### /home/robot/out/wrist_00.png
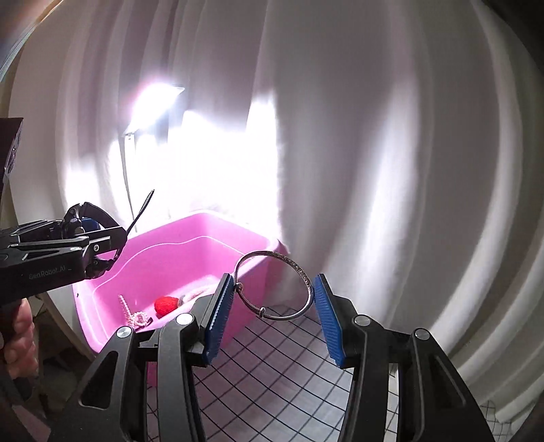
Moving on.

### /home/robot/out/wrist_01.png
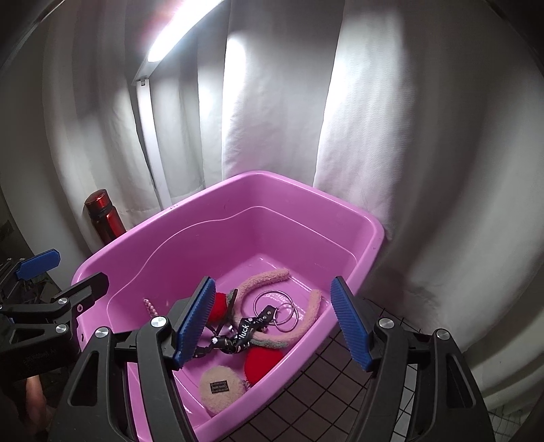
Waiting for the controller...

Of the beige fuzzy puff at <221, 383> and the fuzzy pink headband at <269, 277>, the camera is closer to the beige fuzzy puff.
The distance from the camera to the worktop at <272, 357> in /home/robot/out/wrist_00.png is 35.5 centimetres.
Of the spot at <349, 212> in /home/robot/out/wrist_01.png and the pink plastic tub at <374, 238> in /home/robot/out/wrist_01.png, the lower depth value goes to the pink plastic tub at <374, 238> in /home/robot/out/wrist_01.png.
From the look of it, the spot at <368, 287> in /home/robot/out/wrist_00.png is 29.7 centimetres from the camera.
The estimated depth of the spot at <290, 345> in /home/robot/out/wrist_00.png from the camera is 38.2 centimetres.
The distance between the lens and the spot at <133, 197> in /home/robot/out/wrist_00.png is 52.2 centimetres.
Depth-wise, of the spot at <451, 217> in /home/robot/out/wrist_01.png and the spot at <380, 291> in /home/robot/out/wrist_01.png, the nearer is the spot at <451, 217> in /home/robot/out/wrist_01.png.
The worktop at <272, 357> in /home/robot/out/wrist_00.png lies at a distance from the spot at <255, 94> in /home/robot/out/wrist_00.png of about 48.2 centimetres.
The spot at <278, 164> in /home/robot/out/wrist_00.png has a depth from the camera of 31.9 centimetres.
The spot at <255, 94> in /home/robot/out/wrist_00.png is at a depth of 30.0 centimetres.
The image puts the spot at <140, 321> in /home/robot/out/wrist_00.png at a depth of 36.9 centimetres.
